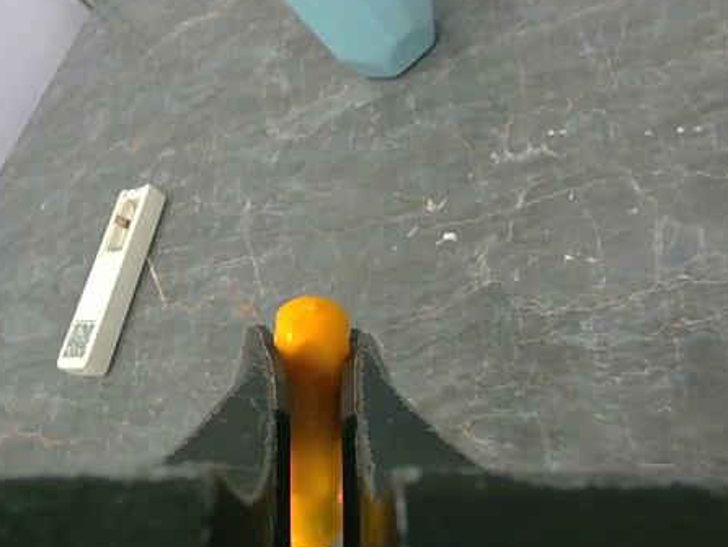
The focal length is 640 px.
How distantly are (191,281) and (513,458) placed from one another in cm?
25.4

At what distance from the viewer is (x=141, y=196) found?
478 mm

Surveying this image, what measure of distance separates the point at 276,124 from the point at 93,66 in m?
0.36

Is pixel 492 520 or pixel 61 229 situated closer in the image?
pixel 492 520

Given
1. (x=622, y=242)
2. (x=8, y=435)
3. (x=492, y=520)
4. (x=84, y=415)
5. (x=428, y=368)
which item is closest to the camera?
(x=492, y=520)

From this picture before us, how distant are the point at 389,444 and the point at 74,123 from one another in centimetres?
67.2

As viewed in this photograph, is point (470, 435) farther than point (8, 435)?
No

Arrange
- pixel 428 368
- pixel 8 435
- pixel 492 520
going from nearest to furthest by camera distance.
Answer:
pixel 492 520, pixel 428 368, pixel 8 435

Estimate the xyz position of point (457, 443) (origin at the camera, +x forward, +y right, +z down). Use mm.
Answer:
(284, 41, 75)

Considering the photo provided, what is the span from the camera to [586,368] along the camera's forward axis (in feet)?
0.89

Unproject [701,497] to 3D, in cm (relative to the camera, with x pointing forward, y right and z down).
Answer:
(3.5, 1.8, 1.2)

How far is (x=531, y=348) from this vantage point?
286 mm

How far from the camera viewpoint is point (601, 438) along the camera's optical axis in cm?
25.6

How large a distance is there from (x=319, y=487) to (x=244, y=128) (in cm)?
38.7

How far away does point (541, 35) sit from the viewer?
369mm

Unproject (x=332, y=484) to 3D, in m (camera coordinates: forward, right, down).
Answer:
(0.141, -0.007, 0.046)

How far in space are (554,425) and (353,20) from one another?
0.24 metres

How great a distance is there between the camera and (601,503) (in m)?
0.03

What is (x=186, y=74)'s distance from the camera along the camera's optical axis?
22.49 inches

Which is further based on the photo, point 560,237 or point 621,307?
point 560,237

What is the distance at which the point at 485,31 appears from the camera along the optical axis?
0.39 m

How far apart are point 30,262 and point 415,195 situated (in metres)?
0.40

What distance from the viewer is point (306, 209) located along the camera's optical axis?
0.41 metres
